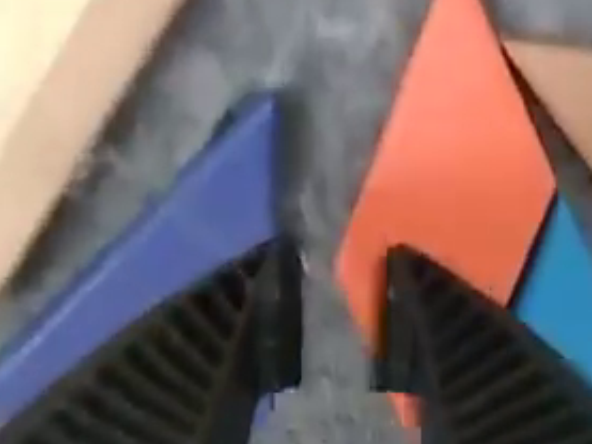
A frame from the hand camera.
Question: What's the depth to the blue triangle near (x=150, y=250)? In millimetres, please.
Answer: Roughly 140 millimetres from the viewpoint.

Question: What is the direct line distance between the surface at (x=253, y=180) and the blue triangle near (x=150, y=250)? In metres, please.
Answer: It's about 0.018 metres.

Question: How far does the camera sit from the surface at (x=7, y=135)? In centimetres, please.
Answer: 14.2 centimetres, roughly.

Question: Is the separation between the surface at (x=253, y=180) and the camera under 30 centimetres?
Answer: Yes.

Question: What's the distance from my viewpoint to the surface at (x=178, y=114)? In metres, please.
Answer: 0.143 metres, roughly.

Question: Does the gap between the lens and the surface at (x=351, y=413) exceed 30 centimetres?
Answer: No.

